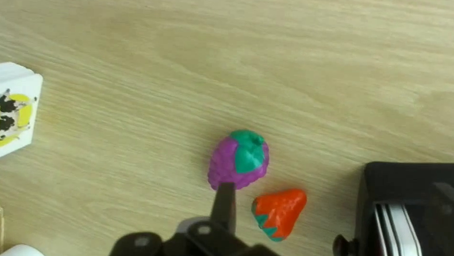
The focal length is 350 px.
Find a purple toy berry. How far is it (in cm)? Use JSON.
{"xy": [225, 165], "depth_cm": 29.5}
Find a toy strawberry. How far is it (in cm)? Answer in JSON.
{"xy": [280, 213], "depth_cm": 31.0}
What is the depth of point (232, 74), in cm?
30.7
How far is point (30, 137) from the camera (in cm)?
38.2
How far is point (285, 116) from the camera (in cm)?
31.1
